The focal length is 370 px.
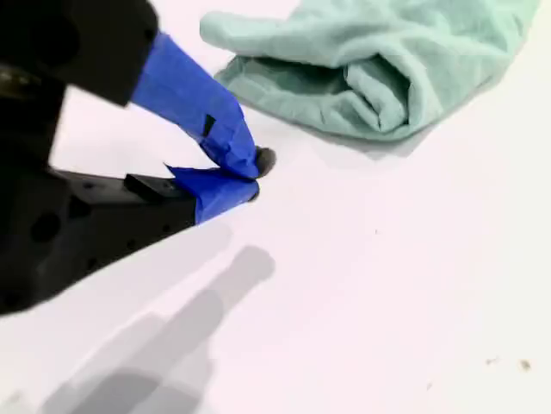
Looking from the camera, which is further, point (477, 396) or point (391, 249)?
point (391, 249)

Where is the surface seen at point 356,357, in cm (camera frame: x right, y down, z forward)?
(2.1, 5.8, 12.5)

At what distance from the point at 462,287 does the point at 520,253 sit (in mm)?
26

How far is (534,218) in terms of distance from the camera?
14.4cm

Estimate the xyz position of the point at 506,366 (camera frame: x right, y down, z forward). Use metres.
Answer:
(0.061, 0.053, 0.110)

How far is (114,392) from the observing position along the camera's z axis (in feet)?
0.460

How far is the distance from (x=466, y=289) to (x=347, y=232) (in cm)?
5.3

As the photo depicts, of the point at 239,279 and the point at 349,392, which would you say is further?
the point at 239,279

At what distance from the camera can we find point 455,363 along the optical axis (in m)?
0.114

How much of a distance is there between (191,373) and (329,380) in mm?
51

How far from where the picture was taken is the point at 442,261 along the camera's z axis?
0.141 metres

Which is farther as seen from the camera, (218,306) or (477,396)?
(218,306)

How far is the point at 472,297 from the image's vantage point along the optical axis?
128 mm

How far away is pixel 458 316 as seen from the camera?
0.409 ft

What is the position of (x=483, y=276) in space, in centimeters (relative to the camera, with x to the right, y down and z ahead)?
(6.6, 3.0, 13.3)

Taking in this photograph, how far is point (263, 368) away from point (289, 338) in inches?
0.54

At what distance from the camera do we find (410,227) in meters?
0.158

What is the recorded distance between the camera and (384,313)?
0.133m

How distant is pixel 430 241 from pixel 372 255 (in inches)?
0.95

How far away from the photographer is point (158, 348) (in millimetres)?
148

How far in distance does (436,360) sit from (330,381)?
0.034 metres
